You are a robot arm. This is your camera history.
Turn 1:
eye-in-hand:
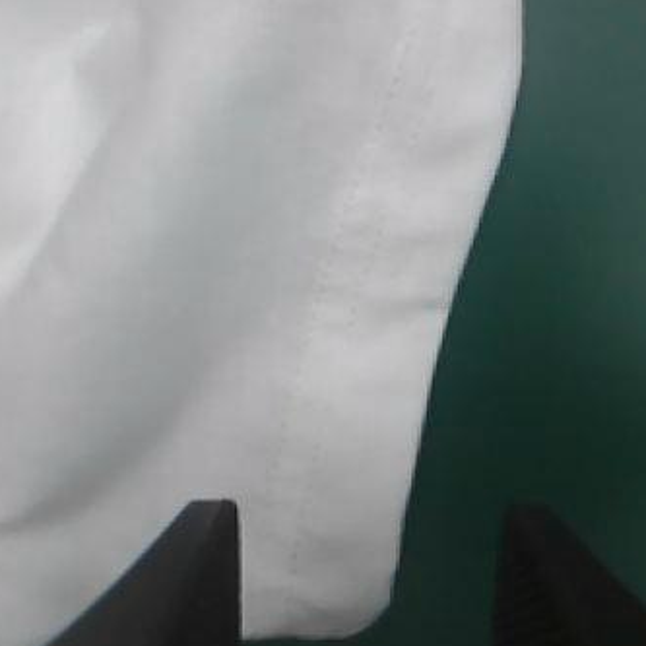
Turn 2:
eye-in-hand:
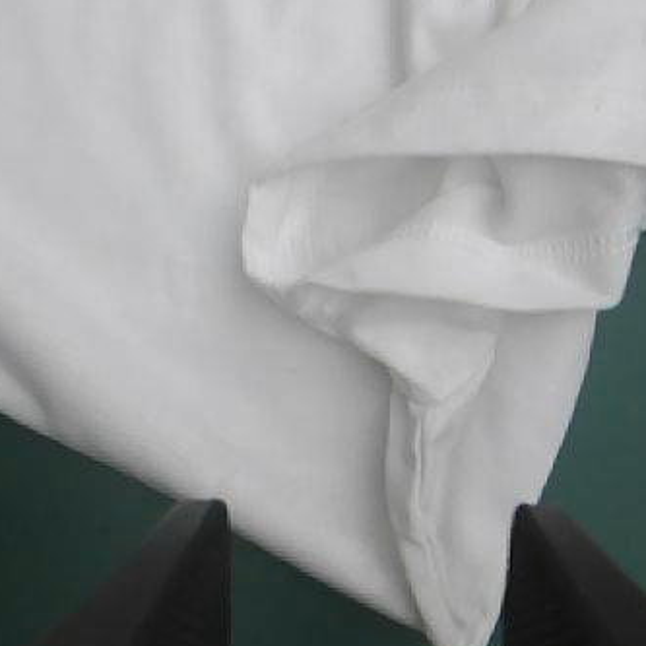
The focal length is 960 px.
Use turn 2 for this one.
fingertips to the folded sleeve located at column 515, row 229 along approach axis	16 centimeters
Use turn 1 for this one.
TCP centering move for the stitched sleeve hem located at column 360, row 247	Left 0 centimeters, up 3 centimeters
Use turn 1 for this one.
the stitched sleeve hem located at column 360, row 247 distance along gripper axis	5 centimeters
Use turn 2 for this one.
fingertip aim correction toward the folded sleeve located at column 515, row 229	Right 4 centimeters, up 0 centimeters
